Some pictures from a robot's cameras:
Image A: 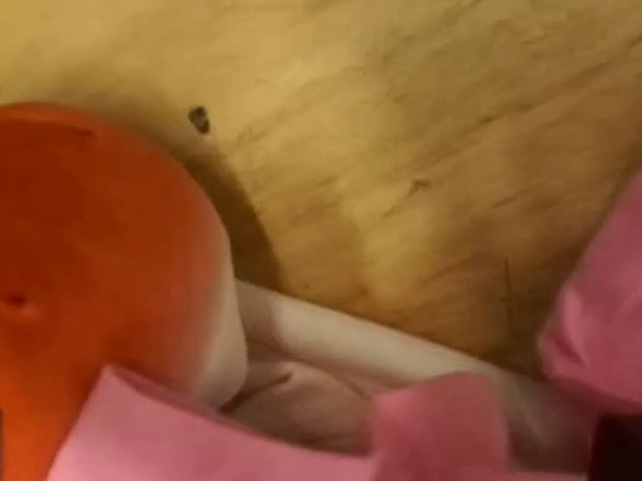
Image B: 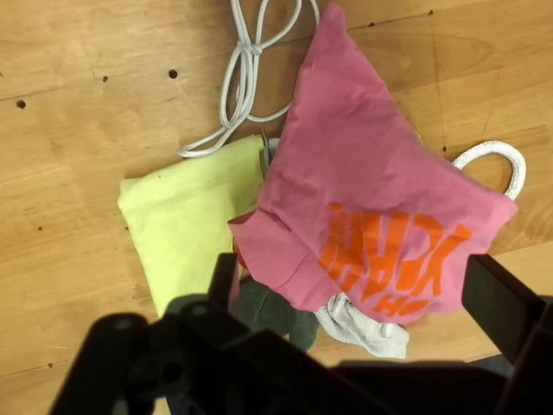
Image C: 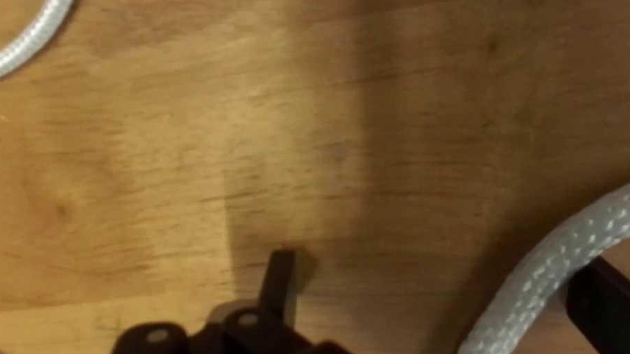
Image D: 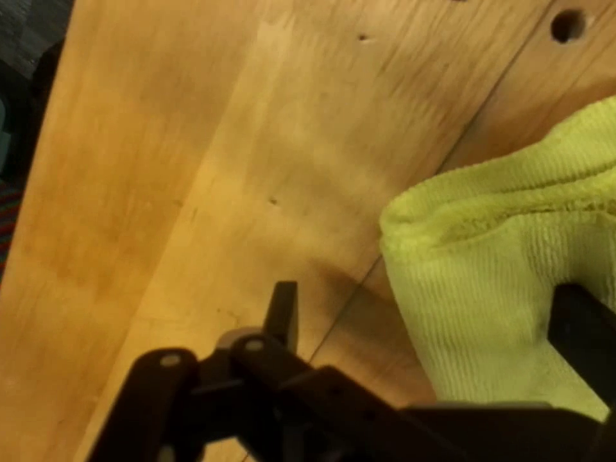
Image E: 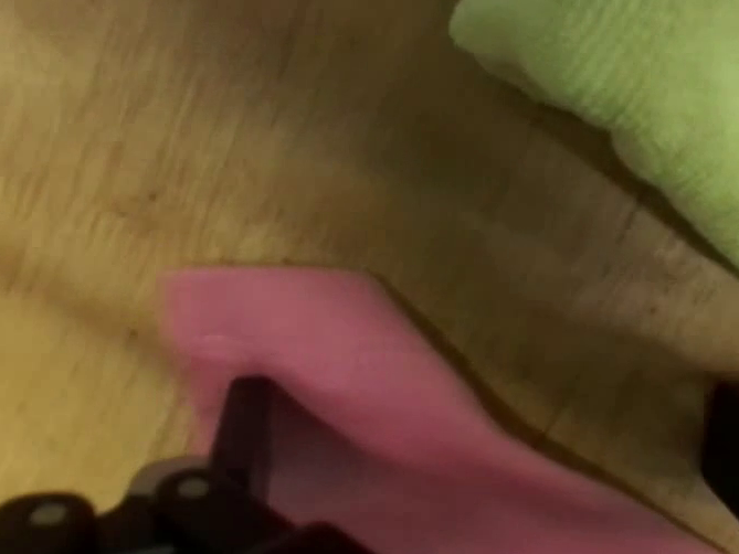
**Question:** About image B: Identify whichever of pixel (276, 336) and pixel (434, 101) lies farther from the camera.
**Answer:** Pixel (434, 101)

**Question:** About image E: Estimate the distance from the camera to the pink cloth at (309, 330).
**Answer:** 0.158m

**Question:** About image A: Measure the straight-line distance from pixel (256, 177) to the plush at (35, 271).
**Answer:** 0.067m

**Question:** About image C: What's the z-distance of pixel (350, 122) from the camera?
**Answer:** 0.153m

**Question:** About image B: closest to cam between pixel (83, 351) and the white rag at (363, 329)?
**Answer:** Pixel (83, 351)

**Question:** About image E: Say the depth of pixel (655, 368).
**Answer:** 0.164m

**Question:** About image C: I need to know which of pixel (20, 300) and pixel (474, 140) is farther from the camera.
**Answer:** Pixel (20, 300)

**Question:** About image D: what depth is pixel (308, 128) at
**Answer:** 0.165m

